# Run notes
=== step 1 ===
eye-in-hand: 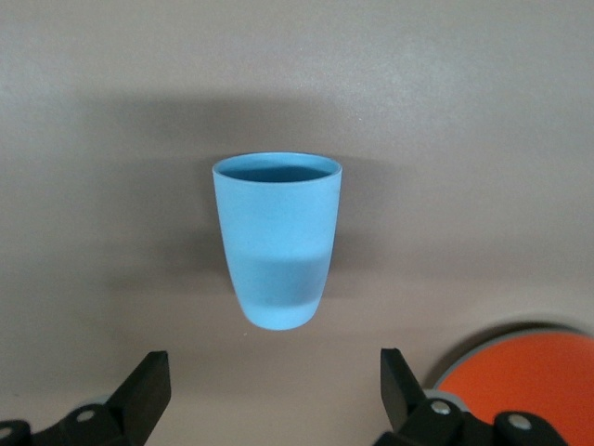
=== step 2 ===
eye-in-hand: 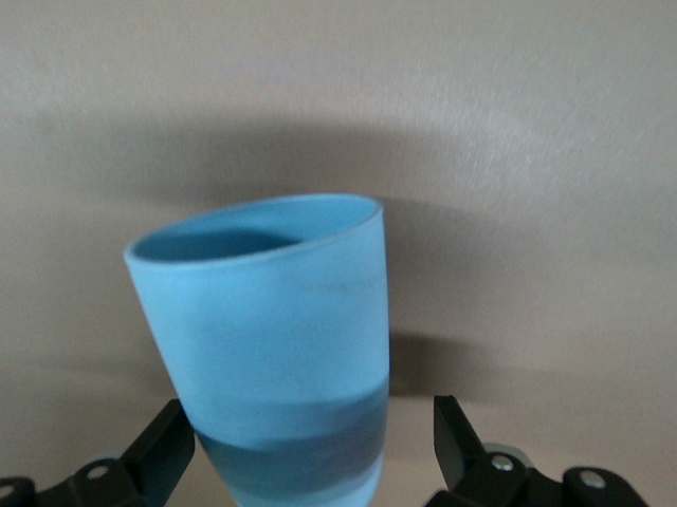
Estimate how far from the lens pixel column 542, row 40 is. around 13.6 cm
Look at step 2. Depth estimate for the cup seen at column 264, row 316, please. around 9.8 cm
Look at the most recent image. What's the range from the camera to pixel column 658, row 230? around 14.7 cm
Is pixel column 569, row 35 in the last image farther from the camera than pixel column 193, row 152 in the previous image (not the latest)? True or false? false
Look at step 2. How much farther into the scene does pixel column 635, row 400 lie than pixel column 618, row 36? around 3.0 cm
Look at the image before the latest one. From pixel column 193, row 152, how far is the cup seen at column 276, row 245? around 9.7 cm
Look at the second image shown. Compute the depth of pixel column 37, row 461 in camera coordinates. around 19.9 cm
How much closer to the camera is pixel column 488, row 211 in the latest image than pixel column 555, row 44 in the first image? 7.6 cm
